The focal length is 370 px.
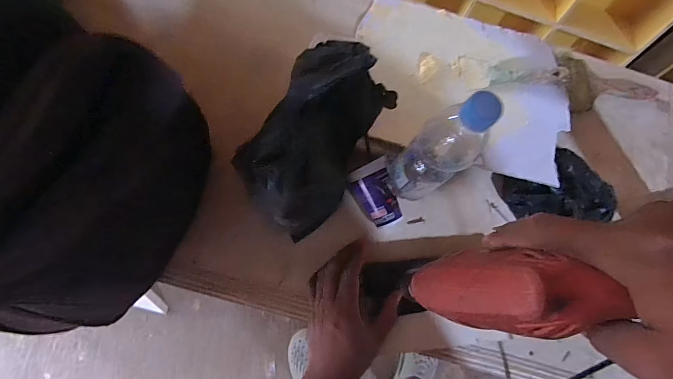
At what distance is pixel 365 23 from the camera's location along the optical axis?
24.06 inches

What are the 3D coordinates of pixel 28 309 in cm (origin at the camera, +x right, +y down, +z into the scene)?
(-29.9, 11.7, 35.8)

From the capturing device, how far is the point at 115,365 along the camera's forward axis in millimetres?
1273

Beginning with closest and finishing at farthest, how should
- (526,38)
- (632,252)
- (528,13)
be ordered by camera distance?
(632,252) → (526,38) → (528,13)

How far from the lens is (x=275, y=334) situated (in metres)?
1.35

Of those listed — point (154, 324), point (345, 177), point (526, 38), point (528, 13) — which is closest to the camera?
point (345, 177)

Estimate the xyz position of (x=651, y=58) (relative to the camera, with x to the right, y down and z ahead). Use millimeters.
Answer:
(1465, -609, 1721)

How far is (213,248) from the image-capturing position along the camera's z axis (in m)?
0.49

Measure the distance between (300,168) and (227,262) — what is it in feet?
0.67

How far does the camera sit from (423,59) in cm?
58.7

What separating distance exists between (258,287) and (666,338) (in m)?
0.42

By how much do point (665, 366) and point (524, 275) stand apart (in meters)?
0.07

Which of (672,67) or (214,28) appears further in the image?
(672,67)

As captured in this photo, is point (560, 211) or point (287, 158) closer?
point (287, 158)

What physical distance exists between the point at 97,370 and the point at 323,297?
1257 mm

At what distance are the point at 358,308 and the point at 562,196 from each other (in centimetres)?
33.7

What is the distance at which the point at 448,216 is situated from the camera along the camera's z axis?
0.54 metres

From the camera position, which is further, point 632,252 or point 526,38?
point 526,38

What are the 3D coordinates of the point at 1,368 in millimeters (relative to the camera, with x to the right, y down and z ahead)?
(-1143, 610, 1257)

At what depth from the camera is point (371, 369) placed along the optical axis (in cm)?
136.1

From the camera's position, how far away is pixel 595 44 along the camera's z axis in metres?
1.44

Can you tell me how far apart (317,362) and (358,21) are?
0.52 meters

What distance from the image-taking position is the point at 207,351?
1.31 m
